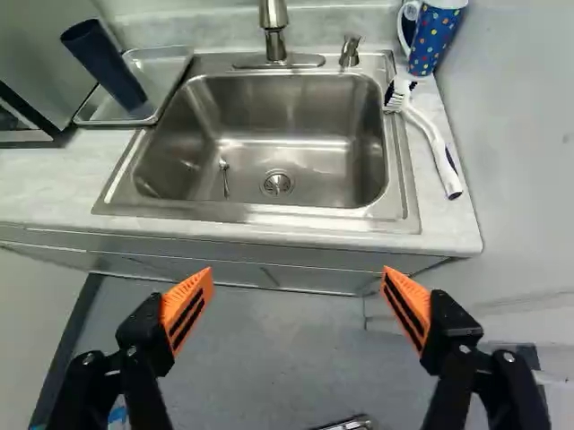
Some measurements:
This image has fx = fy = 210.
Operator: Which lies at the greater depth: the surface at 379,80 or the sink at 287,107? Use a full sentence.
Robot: Between the sink at 287,107 and the surface at 379,80, the one that lies farther from the camera is the sink at 287,107.
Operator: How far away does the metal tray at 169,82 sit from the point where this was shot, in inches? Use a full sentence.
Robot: The distance between the lens and the metal tray at 169,82 is 23.6 in.
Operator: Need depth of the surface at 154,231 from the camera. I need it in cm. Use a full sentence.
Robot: The distance from the camera to the surface at 154,231 is 41.6 cm.
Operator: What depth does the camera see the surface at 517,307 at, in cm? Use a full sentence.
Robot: Along the camera's viewing axis, the surface at 517,307 is 26.2 cm out.
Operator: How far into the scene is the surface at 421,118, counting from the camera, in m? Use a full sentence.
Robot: Looking through the camera, the surface at 421,118 is about 0.444 m away.
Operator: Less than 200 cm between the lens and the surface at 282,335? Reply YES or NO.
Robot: YES
